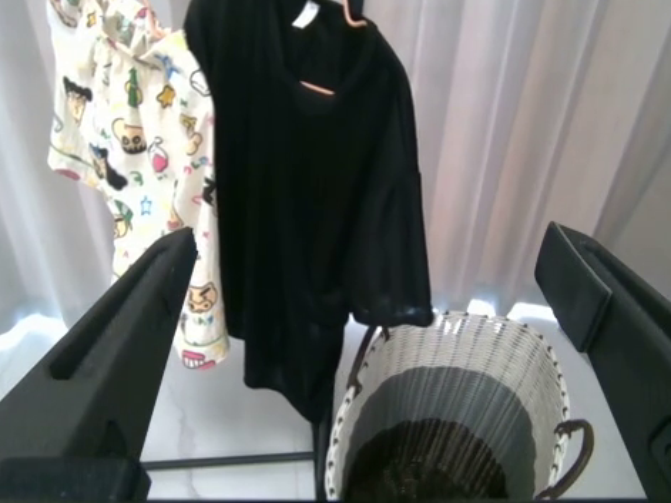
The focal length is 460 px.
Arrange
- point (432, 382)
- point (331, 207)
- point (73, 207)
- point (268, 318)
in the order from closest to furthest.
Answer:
point (331, 207)
point (268, 318)
point (432, 382)
point (73, 207)

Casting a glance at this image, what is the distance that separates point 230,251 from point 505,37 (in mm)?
905

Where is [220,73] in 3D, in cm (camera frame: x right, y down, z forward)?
(-13.9, -21.5, 55.1)

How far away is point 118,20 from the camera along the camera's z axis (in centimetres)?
49.5

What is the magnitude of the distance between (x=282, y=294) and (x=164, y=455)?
0.650 metres

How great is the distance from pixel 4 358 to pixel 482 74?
4.901ft

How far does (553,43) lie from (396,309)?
3.299 feet

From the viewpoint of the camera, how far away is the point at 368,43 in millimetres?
430

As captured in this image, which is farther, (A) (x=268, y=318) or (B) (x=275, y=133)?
(A) (x=268, y=318)

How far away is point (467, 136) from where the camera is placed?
1.288 meters

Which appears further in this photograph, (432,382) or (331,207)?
(432,382)

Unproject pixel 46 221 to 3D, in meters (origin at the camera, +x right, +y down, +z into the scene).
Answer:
(-0.796, -0.082, 1.249)

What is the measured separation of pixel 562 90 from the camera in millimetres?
1233

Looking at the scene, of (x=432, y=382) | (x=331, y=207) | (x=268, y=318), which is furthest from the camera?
(x=432, y=382)

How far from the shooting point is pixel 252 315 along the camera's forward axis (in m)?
0.740

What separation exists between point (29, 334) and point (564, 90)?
165.8cm

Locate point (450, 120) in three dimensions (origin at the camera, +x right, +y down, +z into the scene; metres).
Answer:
(0.315, -0.359, 1.256)

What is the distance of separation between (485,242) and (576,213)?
0.304 meters

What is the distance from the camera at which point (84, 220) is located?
4.196ft

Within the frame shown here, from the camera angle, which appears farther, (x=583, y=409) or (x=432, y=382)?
(x=583, y=409)

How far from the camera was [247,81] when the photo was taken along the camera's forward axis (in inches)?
22.00

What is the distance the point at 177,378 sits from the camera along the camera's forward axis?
1246mm

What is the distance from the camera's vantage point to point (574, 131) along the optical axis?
1313 mm
